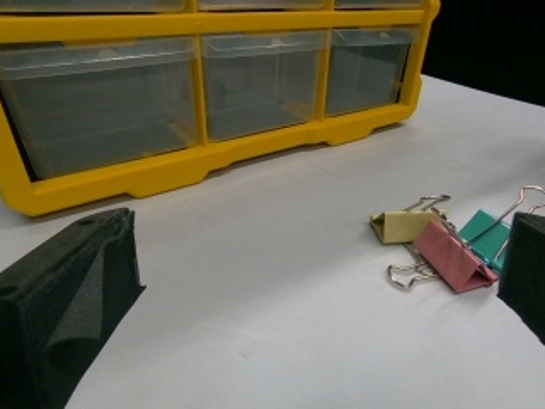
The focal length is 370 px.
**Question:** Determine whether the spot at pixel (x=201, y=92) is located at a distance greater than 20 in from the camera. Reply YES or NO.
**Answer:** NO.

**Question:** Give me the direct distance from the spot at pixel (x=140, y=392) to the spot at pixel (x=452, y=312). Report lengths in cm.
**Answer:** The distance is about 15.3 cm.

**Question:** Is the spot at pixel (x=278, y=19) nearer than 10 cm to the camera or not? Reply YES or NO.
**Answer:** NO.

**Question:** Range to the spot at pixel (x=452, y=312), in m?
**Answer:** Estimated at 0.188 m.

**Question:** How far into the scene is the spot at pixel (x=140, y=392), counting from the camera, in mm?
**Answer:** 147 mm.

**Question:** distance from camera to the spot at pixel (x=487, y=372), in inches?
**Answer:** Depth: 6.3 in.

